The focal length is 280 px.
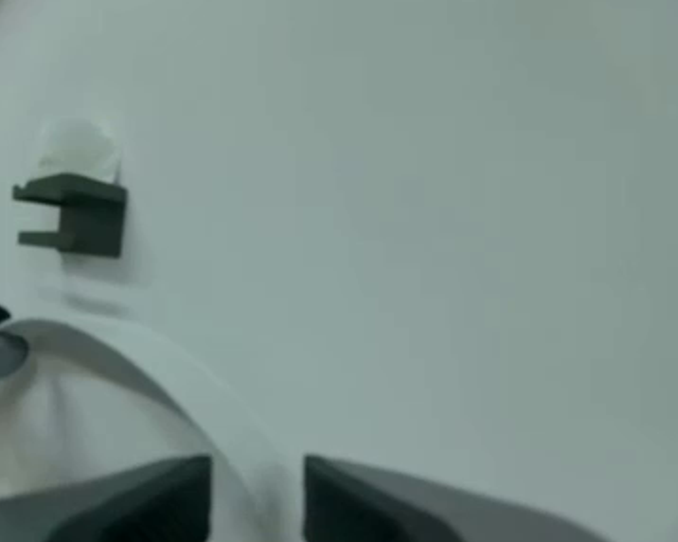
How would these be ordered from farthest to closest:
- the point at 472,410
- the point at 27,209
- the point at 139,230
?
the point at 27,209, the point at 139,230, the point at 472,410

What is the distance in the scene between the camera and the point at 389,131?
0.285 m

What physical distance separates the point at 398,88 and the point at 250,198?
0.627 feet

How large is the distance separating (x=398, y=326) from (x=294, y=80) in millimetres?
282

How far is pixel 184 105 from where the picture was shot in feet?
1.018

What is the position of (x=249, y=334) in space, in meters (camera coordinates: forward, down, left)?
(0.290, 0.068, 0.095)

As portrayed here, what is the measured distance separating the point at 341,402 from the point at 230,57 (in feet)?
1.394

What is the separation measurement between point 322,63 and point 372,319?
278 mm

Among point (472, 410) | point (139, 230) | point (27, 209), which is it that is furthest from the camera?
point (27, 209)

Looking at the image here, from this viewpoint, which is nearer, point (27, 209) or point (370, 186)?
point (370, 186)

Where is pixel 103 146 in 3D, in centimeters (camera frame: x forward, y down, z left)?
(30.1, -19.2, 31.0)

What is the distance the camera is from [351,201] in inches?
11.26

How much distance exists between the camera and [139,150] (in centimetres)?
31.5

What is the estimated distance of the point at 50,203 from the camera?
0.294 meters

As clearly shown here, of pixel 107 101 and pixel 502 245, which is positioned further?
pixel 107 101

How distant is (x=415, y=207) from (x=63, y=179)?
14.82 inches

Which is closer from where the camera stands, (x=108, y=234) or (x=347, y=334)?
(x=347, y=334)

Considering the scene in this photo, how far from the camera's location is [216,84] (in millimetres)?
307

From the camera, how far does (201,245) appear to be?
0.300 meters

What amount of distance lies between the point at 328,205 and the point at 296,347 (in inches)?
5.77

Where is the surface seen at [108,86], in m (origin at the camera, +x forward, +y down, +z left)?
(0.329, -0.320, 0.334)

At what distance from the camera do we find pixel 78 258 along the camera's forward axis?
323 millimetres

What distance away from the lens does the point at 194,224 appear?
0.302 m
